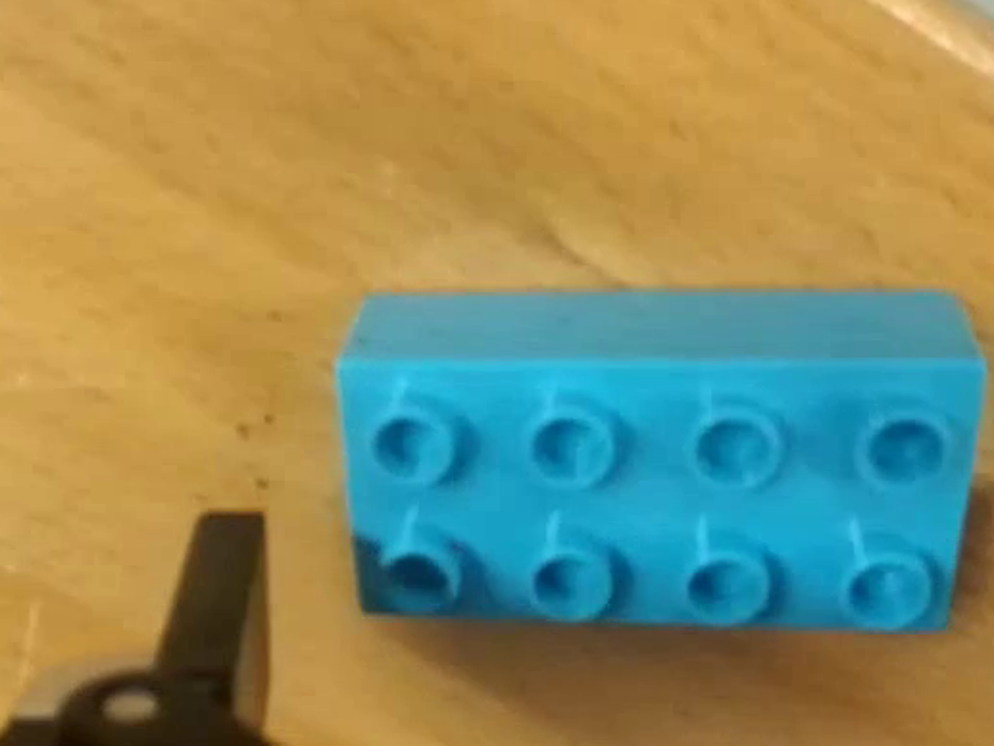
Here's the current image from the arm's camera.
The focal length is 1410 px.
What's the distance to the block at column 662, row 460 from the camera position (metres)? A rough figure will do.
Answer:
0.16 metres
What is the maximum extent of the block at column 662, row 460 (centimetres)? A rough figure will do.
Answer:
7 centimetres
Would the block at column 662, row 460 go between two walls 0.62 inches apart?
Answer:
no
